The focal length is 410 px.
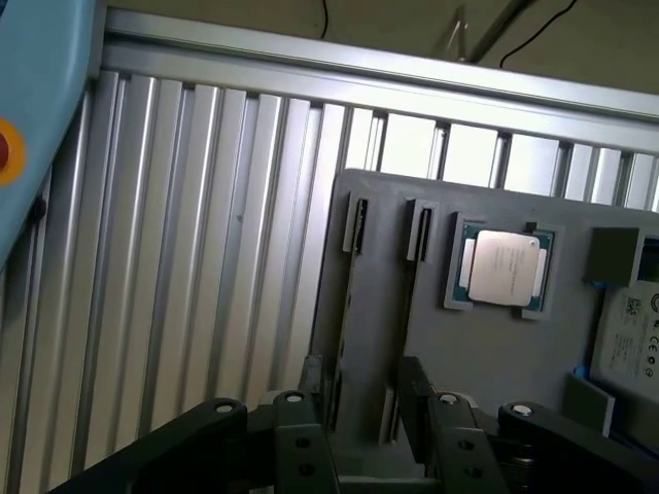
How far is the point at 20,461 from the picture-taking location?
0.861 feet

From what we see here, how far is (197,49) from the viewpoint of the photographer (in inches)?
9.91

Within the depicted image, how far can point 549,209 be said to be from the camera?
0.810 ft

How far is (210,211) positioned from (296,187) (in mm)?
56

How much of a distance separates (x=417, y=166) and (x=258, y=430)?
0.644ft

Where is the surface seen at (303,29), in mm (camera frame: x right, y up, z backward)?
(-67, 586, -1059)

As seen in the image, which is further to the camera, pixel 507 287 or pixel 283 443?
pixel 507 287

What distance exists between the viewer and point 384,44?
1062mm

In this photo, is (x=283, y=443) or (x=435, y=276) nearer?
(x=283, y=443)

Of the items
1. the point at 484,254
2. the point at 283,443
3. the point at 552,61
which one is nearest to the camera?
the point at 283,443

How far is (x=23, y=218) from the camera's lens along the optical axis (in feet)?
0.714

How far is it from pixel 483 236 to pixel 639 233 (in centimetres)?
7.7

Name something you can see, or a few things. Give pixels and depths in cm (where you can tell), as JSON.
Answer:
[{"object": "processor chip", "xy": [501, 268], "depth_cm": 23.5}, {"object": "holder", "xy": [485, 350], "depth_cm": 25.2}, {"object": "ribbed metal table", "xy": [207, 257], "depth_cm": 25.6}, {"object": "thin dark strip", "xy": [348, 310]}]

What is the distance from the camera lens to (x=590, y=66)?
1.083m

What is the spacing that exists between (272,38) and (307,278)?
15.0cm

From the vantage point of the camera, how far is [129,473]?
75 mm

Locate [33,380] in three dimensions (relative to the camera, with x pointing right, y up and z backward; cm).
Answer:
(-19.0, -8.3, -25.7)

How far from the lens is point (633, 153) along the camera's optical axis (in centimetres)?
25.5
